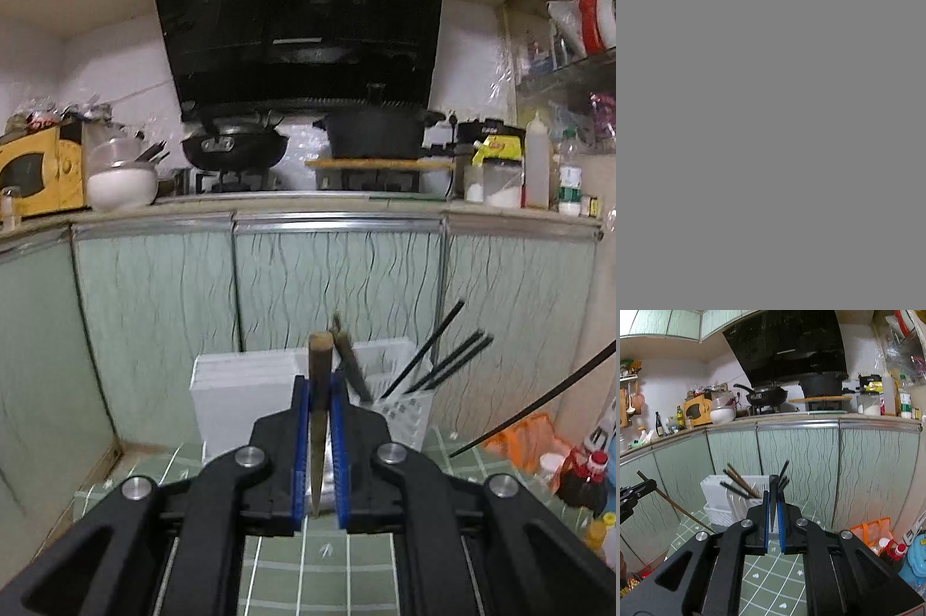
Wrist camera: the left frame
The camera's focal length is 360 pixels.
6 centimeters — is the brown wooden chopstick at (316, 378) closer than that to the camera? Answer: No
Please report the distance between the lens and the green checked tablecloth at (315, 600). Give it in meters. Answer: It's about 0.266 meters away.
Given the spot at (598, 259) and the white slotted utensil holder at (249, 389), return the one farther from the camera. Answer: My answer is the spot at (598, 259).
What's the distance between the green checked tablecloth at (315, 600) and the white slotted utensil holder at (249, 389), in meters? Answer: Around 0.227 meters.
